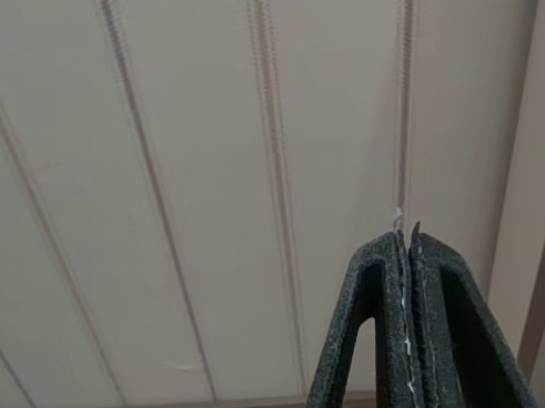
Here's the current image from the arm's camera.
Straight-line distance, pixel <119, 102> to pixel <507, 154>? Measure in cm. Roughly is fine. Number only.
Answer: 38
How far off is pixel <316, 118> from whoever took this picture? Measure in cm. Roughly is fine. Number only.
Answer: 70
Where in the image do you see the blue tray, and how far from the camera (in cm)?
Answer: Not in frame.
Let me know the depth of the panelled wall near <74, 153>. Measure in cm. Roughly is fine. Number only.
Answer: 74
